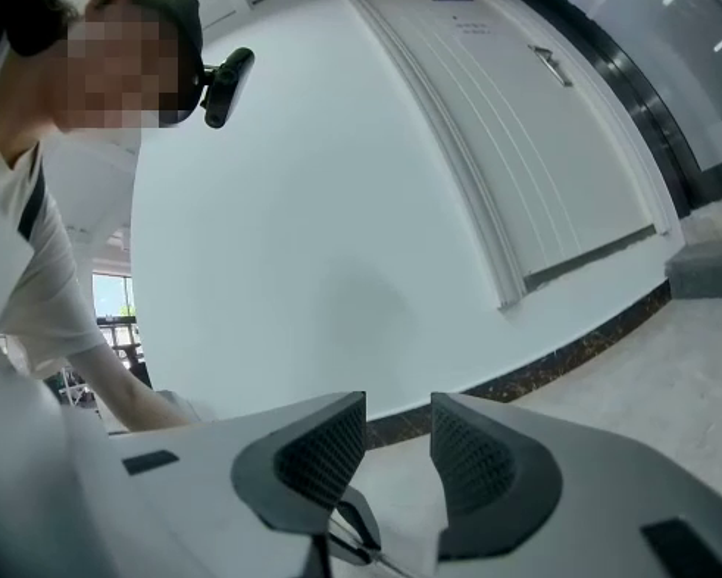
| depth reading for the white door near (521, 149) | 0.594 m |
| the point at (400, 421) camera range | 0.592 m |
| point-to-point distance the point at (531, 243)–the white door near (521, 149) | 0.375 m |
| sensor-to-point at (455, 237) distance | 0.598 m |
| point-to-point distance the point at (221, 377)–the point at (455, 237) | 0.889 m |
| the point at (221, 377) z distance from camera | 0.705 m |
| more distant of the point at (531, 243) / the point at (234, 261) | The point at (234, 261) |
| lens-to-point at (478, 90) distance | 0.625 m |
